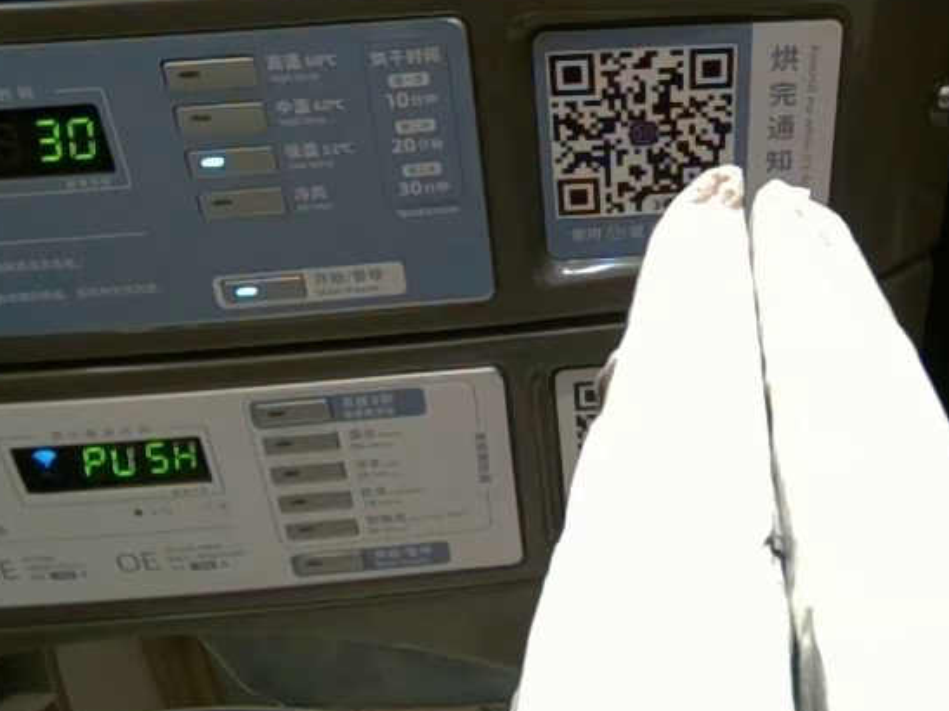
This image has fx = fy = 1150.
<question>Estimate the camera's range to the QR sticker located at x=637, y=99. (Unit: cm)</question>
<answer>Roughly 37.6 centimetres</answer>
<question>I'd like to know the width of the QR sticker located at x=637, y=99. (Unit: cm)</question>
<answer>Roughly 6.2 centimetres</answer>
